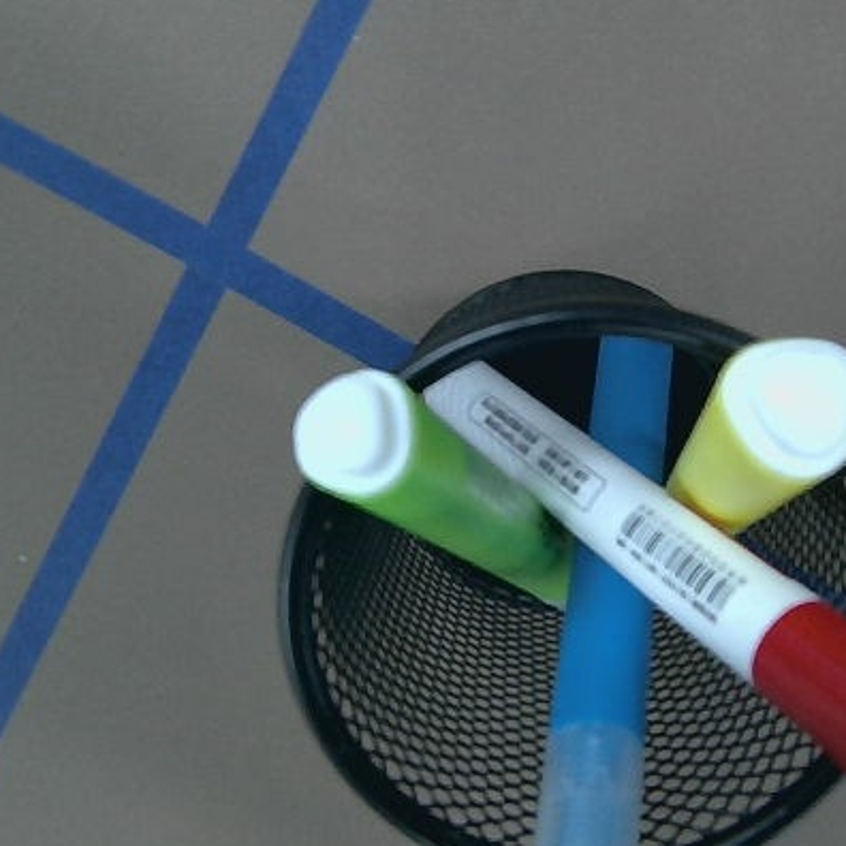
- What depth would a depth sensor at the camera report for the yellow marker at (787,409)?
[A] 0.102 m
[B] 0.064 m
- A
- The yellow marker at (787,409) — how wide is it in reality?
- 0.016 m
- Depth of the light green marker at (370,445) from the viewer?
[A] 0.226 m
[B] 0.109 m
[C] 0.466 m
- B
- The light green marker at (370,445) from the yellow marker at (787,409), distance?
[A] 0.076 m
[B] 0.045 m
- B
